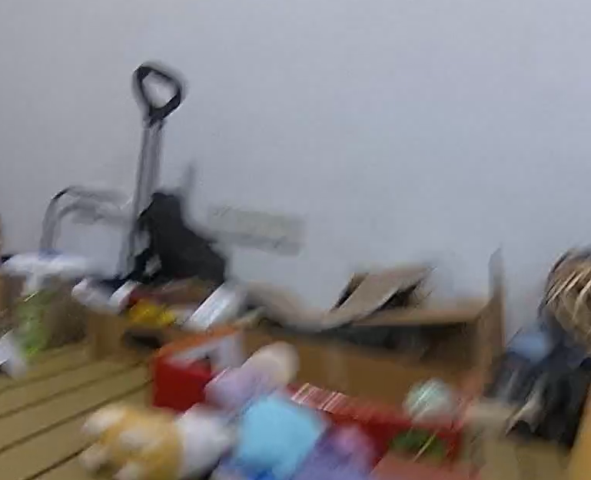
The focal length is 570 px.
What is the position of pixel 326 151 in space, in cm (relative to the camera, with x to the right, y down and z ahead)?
(7.0, -21.1, 134.8)

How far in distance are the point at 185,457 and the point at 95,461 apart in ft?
0.281

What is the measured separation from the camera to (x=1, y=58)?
165.0 cm

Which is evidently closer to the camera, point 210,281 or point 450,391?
point 450,391

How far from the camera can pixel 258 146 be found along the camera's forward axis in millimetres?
1398

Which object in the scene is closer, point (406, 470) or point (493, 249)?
point (406, 470)

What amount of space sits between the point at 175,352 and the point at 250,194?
81.3 cm

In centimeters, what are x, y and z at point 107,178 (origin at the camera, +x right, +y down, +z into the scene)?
(-51.2, -18.3, 151.4)

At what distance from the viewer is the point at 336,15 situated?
135.4 centimetres

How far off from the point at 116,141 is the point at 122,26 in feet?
1.145

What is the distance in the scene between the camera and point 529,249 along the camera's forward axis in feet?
3.940

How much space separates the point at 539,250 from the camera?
3.920 feet

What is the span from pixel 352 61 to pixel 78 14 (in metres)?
0.870

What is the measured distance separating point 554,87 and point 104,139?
115.5cm

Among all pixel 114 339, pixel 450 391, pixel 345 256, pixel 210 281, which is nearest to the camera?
pixel 450 391

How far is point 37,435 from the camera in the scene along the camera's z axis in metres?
0.489

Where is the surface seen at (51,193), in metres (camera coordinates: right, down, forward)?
(-0.710, -0.162, 1.572)

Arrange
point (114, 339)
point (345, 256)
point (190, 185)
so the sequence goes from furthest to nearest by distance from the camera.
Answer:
1. point (190, 185)
2. point (345, 256)
3. point (114, 339)

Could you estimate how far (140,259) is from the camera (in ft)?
3.933

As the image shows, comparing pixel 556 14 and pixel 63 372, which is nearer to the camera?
pixel 63 372

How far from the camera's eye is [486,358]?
86.3 cm

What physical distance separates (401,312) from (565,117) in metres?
0.658

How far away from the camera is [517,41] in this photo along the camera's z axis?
1229 mm
